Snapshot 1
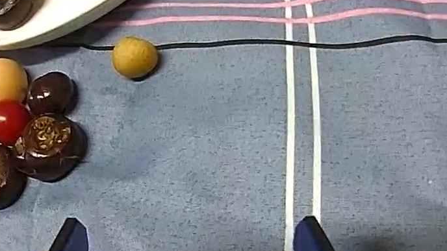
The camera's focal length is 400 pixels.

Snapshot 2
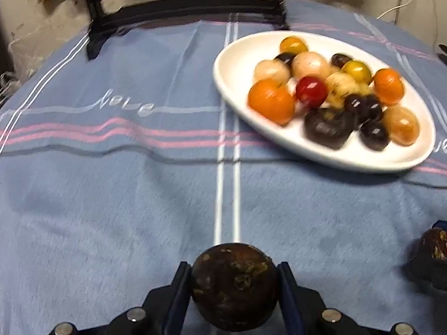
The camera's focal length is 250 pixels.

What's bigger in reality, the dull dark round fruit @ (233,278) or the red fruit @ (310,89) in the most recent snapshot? The dull dark round fruit
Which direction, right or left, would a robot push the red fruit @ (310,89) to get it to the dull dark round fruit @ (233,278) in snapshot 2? Left
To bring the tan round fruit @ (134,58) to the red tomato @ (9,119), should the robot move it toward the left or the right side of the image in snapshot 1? Left
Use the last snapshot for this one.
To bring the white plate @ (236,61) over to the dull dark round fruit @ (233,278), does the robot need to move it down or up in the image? Down
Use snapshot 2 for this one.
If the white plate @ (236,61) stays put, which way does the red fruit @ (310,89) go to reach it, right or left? Left
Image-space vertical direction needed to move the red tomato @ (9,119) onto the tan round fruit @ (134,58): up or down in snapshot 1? Up
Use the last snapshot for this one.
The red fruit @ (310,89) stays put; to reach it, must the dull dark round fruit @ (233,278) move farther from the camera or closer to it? Farther
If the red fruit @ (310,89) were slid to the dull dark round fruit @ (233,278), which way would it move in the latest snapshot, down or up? Down
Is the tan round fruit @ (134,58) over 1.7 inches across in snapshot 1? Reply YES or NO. NO
